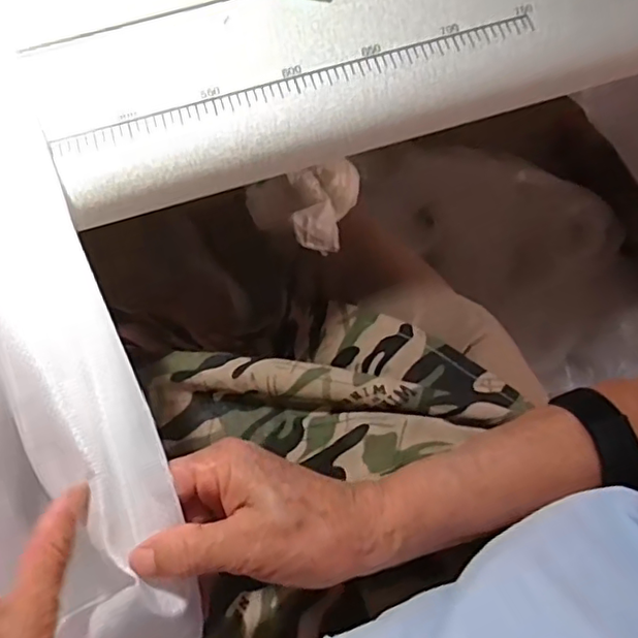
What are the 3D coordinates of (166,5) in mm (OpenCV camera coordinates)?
(-94, -193, 361)

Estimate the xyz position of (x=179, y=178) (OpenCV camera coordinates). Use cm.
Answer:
(-8.1, -8.2, 34.8)

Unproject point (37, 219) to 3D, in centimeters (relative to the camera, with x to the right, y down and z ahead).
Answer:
(-14.7, -5.2, 31.3)

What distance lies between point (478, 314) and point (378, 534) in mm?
260

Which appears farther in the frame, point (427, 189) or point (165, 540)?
point (427, 189)

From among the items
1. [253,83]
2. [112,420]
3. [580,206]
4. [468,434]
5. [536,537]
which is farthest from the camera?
[580,206]

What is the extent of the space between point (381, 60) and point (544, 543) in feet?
0.878

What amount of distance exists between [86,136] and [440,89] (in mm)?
209

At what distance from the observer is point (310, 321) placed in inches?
22.50

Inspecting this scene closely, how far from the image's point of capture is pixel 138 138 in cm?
34.1

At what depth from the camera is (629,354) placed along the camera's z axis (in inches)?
29.14

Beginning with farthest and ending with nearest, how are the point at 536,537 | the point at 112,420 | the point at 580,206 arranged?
the point at 580,206
the point at 112,420
the point at 536,537

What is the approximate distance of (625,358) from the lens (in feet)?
2.461

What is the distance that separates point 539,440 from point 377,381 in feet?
0.482

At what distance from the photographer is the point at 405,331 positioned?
0.501 meters

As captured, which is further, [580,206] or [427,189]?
[427,189]

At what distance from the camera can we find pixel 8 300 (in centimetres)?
30.0

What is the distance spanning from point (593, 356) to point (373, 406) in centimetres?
46.1

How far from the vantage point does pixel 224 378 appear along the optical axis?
47.2cm

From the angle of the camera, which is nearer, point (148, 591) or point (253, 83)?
point (148, 591)

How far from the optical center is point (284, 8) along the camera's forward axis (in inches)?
14.12

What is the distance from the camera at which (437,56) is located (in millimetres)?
355
